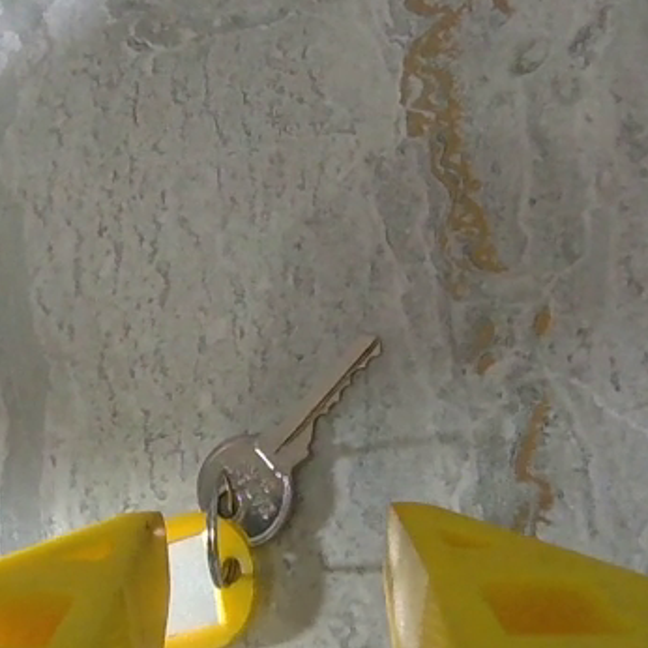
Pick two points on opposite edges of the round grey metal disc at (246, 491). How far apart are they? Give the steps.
True size ≈ 1.8 cm
Endpoints: (210, 454), (281, 526)
Size in pixels = sqrt((281 - 210)^2 + (526 - 454)^2) = 101 px
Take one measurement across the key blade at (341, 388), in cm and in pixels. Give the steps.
True size ≈ 2.6 cm
Endpoints: (271, 459), (380, 349)
Size in pixels = sqrt((380 - 271)^2 + (459 - 349)^2) = 155 px
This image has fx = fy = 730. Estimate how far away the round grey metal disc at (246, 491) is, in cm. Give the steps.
Depth = focal length * true size / size in pixels = 730 * 1.8 / 101 = 13.0 cm
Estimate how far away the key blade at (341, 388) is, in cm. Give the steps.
Depth = focal length * true size / size in pixels = 730 * 2.6 / 155 = 12.2 cm
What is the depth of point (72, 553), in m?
0.08
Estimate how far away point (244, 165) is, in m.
0.15
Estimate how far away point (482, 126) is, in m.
0.13
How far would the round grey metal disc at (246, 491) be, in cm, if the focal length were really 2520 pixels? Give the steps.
Depth = focal length * true size / size in pixels = 2520 * 1.8 / 101 = 44.9 cm
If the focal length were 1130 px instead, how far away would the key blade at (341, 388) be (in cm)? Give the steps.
Depth = focal length * true size / size in pixels = 1130 * 2.6 / 155 = 19.0 cm
